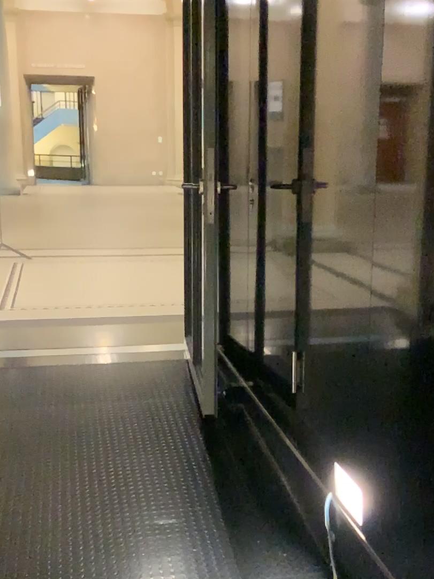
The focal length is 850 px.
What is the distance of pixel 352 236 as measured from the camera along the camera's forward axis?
2470mm

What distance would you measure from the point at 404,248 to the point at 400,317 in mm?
178

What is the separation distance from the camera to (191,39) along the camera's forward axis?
417 centimetres

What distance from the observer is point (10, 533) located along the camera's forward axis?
9.76 feet

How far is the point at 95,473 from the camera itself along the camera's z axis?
3.51 m

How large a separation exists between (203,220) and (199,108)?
0.55m

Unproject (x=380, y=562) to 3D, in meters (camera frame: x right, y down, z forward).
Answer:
(0.47, 0.79, 2.42)

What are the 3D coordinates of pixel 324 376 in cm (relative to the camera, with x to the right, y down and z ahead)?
(36, 30, 287)

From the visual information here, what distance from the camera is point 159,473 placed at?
11.6 feet

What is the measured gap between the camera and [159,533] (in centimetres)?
299

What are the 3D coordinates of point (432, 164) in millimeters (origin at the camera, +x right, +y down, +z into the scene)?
(506, -293, 1998)

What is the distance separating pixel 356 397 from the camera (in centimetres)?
253

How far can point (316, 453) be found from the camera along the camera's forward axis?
2964 millimetres

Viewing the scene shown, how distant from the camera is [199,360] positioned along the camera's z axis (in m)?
4.39
